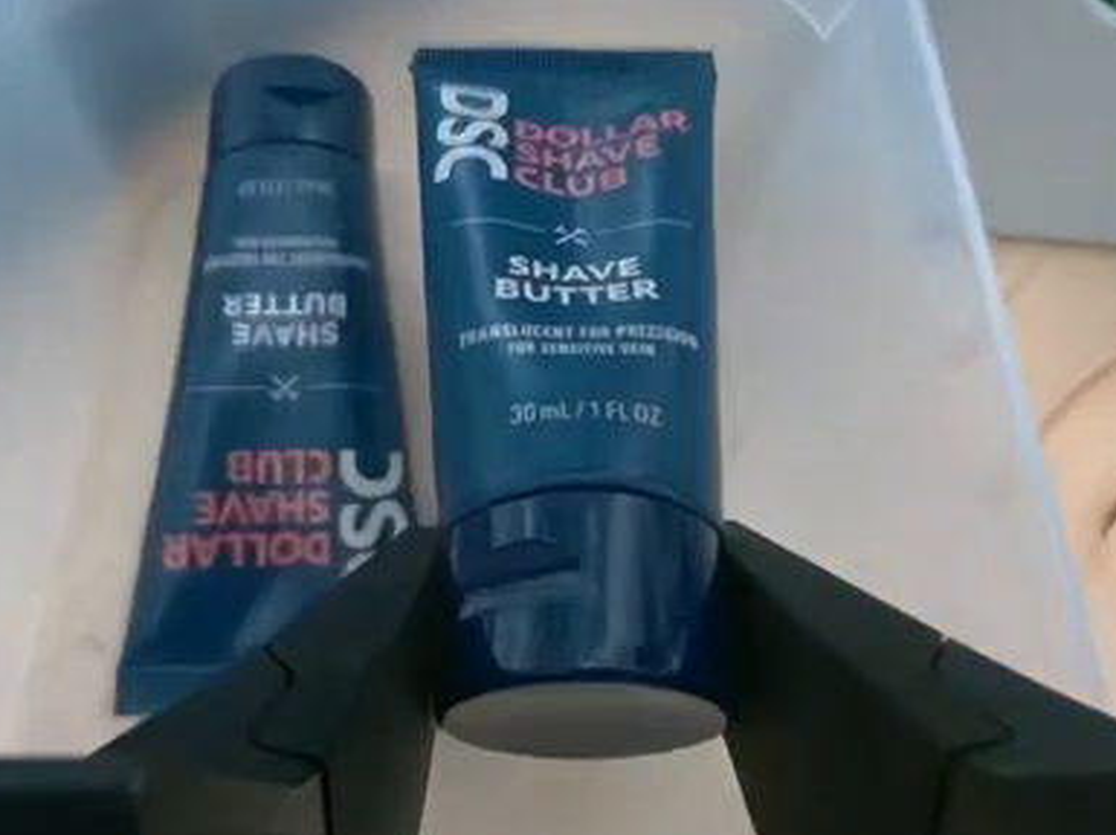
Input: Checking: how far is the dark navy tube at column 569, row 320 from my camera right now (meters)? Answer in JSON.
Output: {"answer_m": 0.099}
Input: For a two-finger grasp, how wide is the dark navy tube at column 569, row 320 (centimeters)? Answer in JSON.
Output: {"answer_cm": 2.9}
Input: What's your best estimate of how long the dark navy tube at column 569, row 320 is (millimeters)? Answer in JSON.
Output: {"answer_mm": 82}
